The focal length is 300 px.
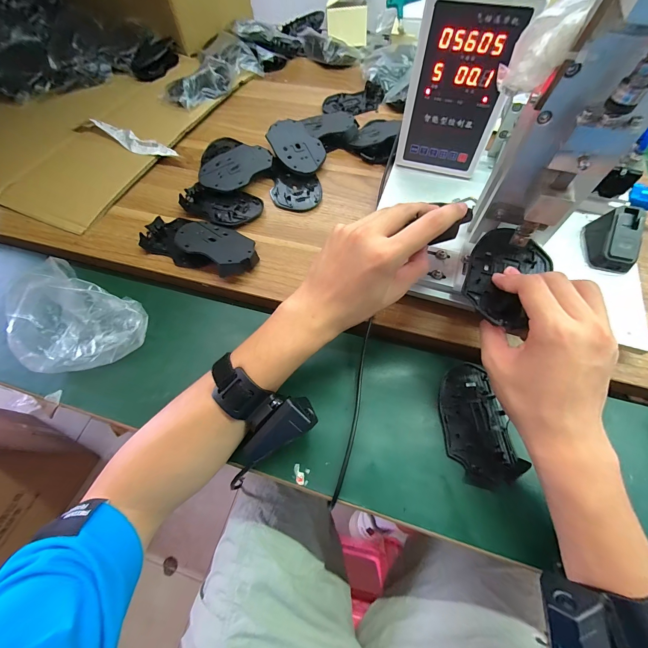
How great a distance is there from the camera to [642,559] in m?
0.203

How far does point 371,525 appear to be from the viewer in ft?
2.593

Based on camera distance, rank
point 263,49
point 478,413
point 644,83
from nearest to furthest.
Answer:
point 644,83 → point 478,413 → point 263,49

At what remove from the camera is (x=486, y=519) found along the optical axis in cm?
27.5

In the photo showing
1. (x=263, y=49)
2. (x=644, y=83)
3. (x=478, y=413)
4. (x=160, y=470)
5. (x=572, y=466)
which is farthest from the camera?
(x=263, y=49)

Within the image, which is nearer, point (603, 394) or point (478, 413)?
point (603, 394)

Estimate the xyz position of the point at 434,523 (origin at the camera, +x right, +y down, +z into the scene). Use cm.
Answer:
(10.2, 18.4, 27.9)

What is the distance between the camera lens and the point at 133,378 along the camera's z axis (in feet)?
1.172

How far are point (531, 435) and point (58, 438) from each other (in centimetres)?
119.7

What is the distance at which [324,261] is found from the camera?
0.261 m

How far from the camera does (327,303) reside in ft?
0.840

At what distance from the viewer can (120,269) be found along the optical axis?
40.2 centimetres

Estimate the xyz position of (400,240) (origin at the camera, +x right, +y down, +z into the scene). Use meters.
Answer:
(0.057, -0.062, 0.225)

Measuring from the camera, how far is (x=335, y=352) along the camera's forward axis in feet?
1.176

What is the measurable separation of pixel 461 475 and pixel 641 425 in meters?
0.199

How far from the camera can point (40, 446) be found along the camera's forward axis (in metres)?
0.873

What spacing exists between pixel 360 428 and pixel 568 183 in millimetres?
282

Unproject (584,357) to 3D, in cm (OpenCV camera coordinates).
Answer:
(18.2, 2.4, 21.1)

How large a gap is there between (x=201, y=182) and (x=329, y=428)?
1.280ft

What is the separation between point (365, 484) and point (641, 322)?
12.75 inches

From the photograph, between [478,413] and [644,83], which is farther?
[478,413]

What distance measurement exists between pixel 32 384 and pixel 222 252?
27.9cm

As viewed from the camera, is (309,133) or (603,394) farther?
(309,133)
